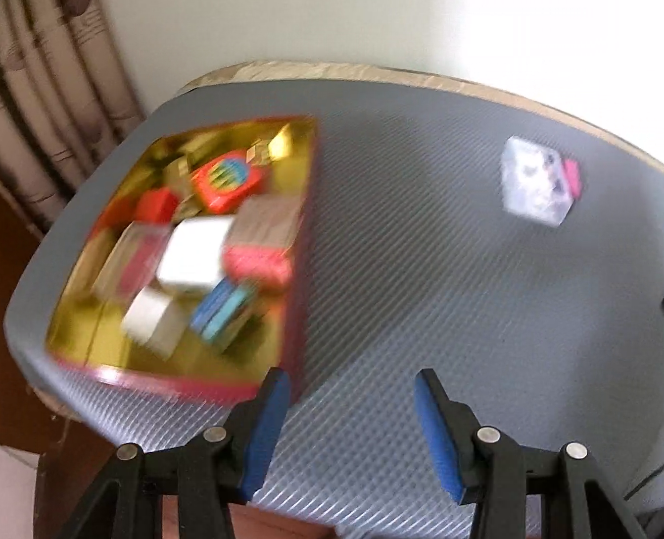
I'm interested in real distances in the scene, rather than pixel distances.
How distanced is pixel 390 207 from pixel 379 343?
4.42 inches

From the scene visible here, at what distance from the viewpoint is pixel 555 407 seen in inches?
5.51

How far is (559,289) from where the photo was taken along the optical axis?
0.186m

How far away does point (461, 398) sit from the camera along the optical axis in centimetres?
15.1

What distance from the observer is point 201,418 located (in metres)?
0.154

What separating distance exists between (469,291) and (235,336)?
15.3cm

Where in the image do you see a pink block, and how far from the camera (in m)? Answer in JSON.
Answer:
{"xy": [573, 178], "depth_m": 0.225}

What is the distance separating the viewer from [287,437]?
0.487 feet

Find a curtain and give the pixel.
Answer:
(38, 94)

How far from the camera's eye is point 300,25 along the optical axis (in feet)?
1.315

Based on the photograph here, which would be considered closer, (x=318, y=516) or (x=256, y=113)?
(x=318, y=516)

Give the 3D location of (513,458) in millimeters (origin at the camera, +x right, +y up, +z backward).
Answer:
(44, -46, -56)

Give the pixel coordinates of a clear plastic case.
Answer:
(535, 185)

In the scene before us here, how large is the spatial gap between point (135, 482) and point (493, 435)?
0.094 m

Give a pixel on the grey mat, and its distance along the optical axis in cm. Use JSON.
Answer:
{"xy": [432, 296], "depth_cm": 18.9}

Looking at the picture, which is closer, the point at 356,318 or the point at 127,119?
the point at 356,318

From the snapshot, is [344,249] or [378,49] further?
[378,49]

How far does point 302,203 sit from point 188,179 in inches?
5.21

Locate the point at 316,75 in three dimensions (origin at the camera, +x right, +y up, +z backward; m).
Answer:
(-0.028, 0.304, -0.415)

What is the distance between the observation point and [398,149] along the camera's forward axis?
0.283m

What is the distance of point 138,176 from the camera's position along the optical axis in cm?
24.2
